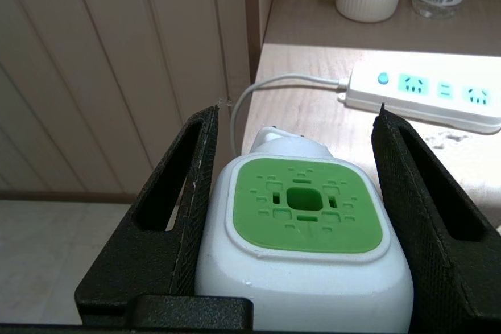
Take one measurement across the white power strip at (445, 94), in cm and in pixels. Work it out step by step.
Physical size ≈ 15.5 cm
Opposite edges: (350, 75), (500, 105)
Size in the image = √((500 − 350)² + (105 − 75)²) = 153 px
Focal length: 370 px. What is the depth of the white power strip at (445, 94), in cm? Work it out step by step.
Distance from the camera = focal length × physical size ÷ size in the image = 370 × 15.5 ÷ 153 = 37.5 cm
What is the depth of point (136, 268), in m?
0.070
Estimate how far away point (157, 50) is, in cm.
73.3
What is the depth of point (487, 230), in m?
0.079
